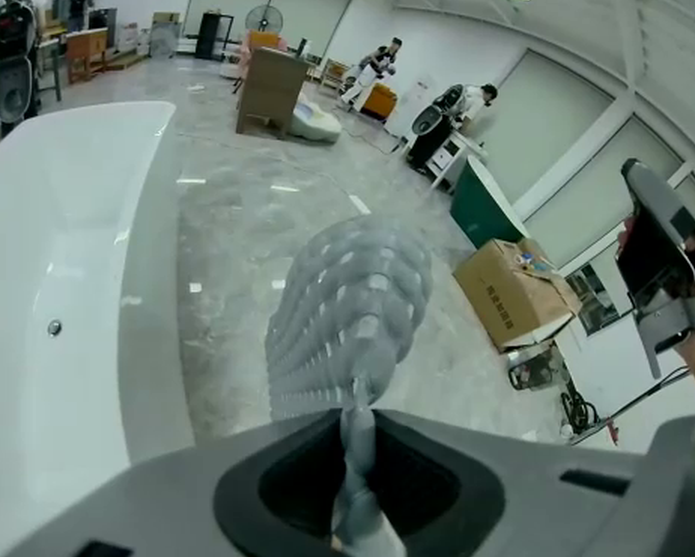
<question>Is pixel x=492, y=395 farther from the camera than pixel x=537, y=270?</question>
<answer>no</answer>
<question>the depth at pixel x=315, y=97 in meters?</question>
<answer>4.05</answer>
<question>From the camera's point of view, which is nearer: pixel x=447, y=334 or pixel x=479, y=205?</question>
<answer>pixel x=447, y=334</answer>
